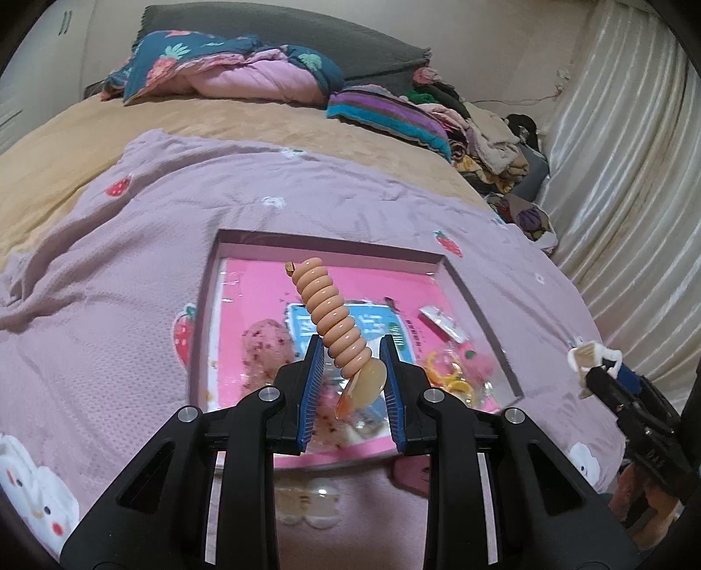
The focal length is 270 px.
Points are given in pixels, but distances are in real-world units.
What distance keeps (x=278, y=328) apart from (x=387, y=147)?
2.859 feet

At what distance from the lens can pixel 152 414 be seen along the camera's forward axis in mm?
144

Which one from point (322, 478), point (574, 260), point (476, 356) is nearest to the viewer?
point (322, 478)

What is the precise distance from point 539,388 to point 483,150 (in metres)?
1.633

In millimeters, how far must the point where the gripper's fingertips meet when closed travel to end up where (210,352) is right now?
140

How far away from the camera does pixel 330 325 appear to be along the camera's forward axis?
0.385 feet

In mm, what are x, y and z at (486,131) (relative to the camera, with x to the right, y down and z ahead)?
(921, -994, 1446)

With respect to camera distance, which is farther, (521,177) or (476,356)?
(521,177)

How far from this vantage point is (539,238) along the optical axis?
1334 mm

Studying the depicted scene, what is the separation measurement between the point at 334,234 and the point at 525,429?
336 mm

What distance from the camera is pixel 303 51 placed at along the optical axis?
0.866 metres

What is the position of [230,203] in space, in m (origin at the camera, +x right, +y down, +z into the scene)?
(-0.166, -0.105, 0.337)

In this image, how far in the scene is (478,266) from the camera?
0.449 m

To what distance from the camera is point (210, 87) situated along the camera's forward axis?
2.518ft

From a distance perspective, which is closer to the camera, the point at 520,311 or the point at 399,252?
the point at 399,252

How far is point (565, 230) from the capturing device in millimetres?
1322

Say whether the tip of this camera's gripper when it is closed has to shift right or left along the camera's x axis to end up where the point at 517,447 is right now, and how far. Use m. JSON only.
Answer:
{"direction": "right", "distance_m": 0.044}

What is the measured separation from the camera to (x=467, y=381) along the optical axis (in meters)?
0.243

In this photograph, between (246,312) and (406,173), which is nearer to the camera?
(246,312)

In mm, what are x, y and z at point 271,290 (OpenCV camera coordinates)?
(-81, 11, 273)

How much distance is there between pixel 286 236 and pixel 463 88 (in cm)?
230.3

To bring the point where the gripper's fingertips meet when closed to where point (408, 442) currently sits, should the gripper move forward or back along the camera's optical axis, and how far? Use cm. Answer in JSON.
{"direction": "back", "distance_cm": 6.8}

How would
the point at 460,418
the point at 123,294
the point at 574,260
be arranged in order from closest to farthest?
the point at 460,418 < the point at 123,294 < the point at 574,260

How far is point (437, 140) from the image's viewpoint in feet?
3.548

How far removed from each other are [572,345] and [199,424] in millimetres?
593

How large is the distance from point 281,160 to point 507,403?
53.6 cm

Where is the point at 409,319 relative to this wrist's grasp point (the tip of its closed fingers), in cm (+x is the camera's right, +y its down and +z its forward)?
(6.9, 1.2, 17.6)
